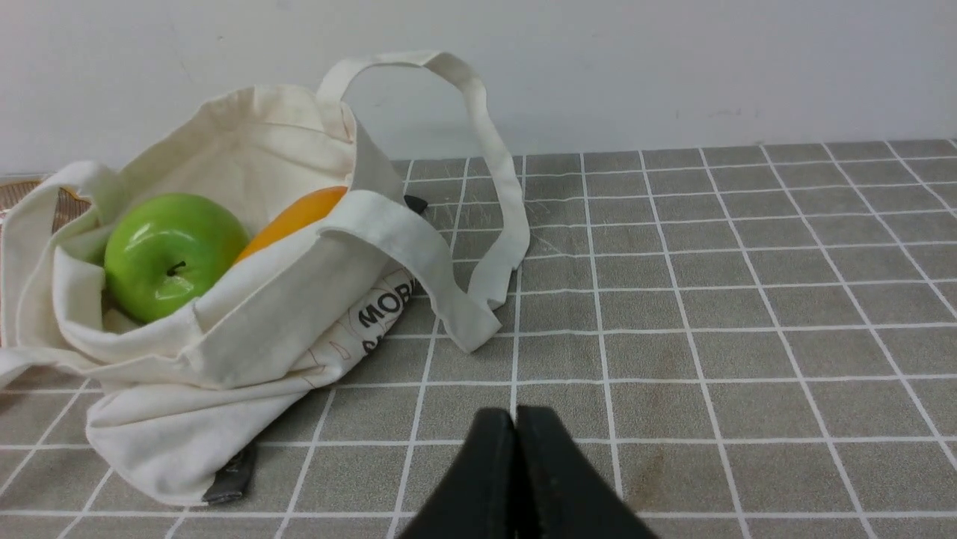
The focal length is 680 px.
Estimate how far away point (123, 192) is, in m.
0.41
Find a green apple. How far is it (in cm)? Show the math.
Position in the image: (170, 255)
Edges: (111, 296), (223, 207)
Size in pixels = √((223 - 111)² + (296 - 207)²) = 143 px
Physical size ≈ 7.7 cm
Depth = focal length × physical size / size in pixels = 680 × 7.7 / 143 = 36.6 cm
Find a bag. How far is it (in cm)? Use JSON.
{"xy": [246, 330], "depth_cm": 32.0}
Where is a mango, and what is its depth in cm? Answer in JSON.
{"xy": [295, 218], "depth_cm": 37.7}
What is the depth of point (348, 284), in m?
0.36
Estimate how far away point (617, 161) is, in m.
0.57
